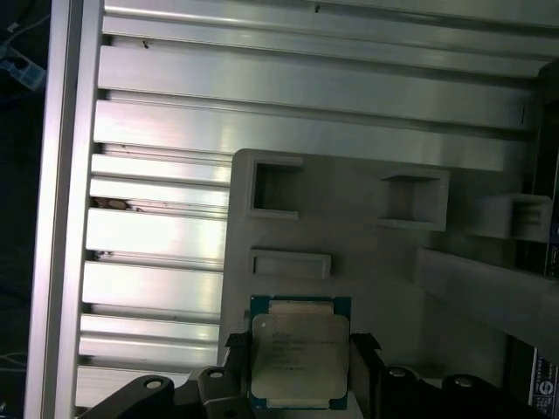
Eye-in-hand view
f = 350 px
How far does the ribbed aluminium table at (158, 236) lie from the point of view of this shot? (Unit: inches)
10.0 in.
Report the point-to-point distance between the ribbed aluminium table at (158, 236) and the grey tray at (349, 227). (Unit: inches)
Estimated: 5.5 in.
Tell me the depth offset from the cpu at (299, 350) to the grey tray at (349, 227). (Unit: inches)
It's 4.2 in deeper.
